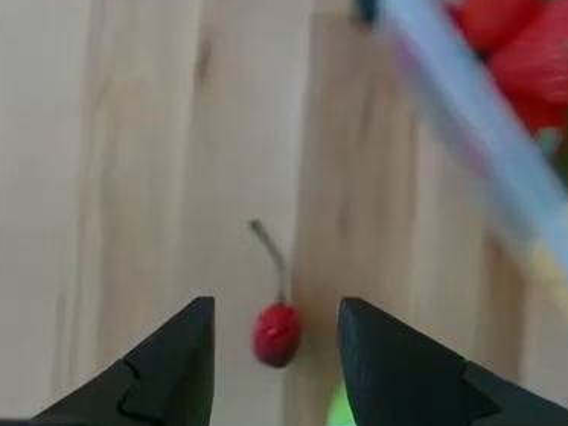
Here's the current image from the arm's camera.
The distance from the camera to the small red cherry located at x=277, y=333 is 6.8 inches.
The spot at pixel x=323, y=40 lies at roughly 7.8 inches from the camera.
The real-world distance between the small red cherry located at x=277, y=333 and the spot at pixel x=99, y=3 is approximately 5.8 inches.
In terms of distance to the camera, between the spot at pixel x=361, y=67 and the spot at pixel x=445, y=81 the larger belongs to the spot at pixel x=361, y=67.
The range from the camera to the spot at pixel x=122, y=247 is 7.3 inches.
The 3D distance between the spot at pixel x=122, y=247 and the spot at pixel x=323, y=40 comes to 4.4 inches.
